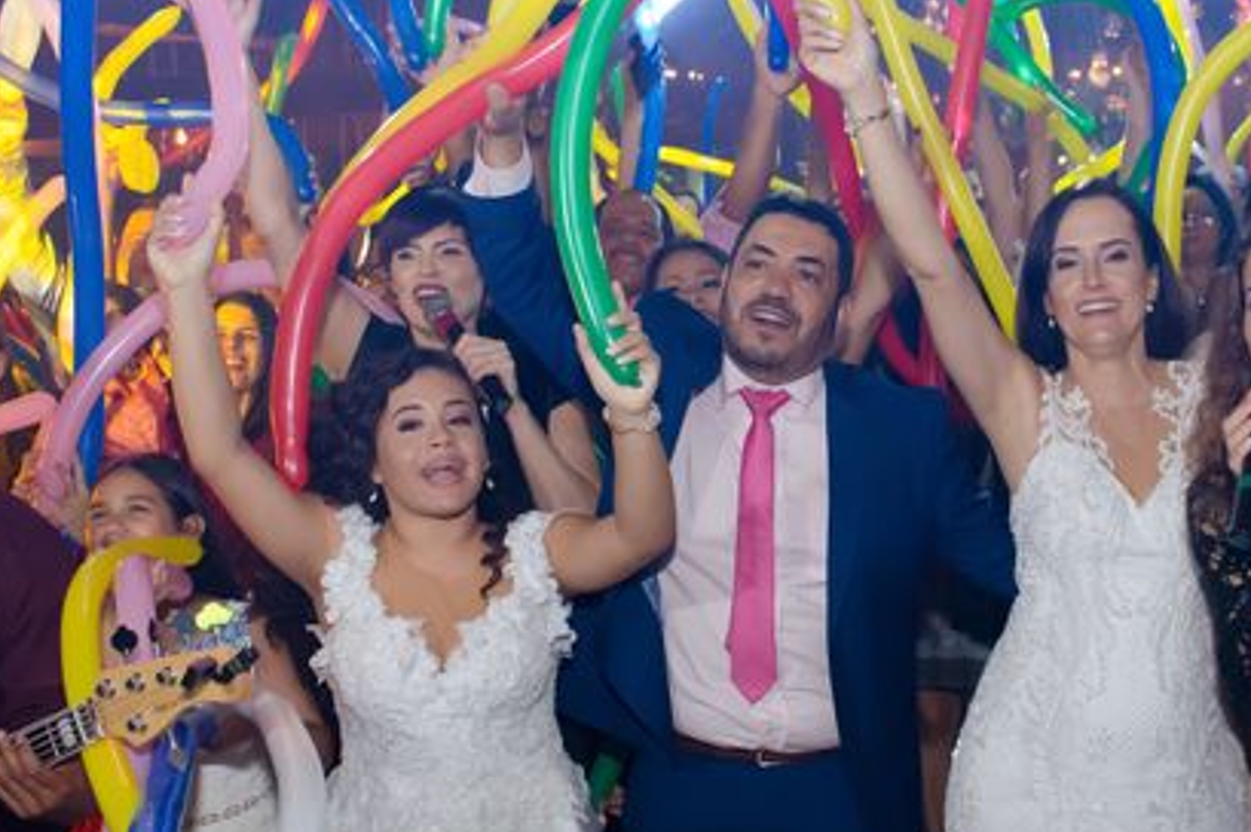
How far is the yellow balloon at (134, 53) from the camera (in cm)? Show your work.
Edge pixels: (177, 5), (96, 95)
True span ≈ 37.4 cm
Span in pixels = √((177 − 96)² + (95 − 5)²) = 121 px
Focal length ≈ 1570 px
Depth = focal length × true span / span in pixels = 1570 × 37.4 / 121 = 485.3 cm
